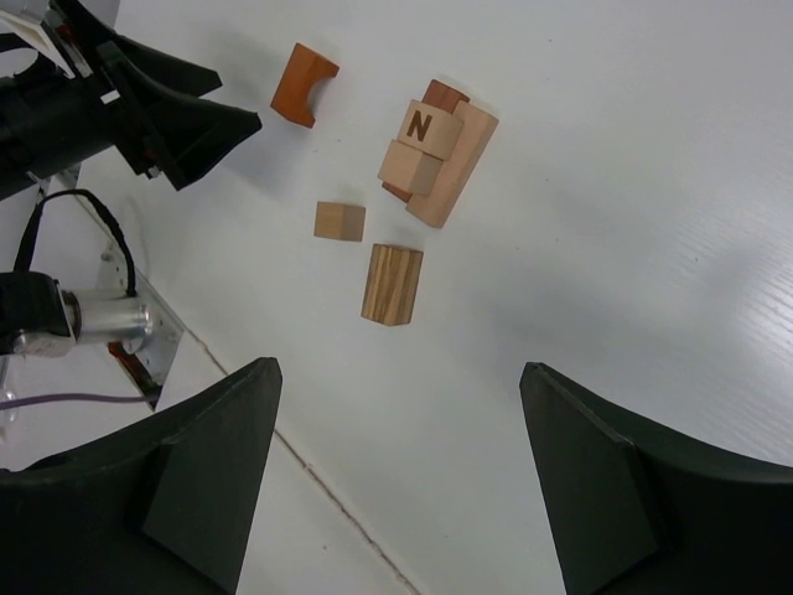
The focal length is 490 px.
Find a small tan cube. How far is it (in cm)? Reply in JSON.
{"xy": [340, 222], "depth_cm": 39.6}
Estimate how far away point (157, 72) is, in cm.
38.1
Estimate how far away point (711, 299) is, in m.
0.280
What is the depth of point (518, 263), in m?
0.344
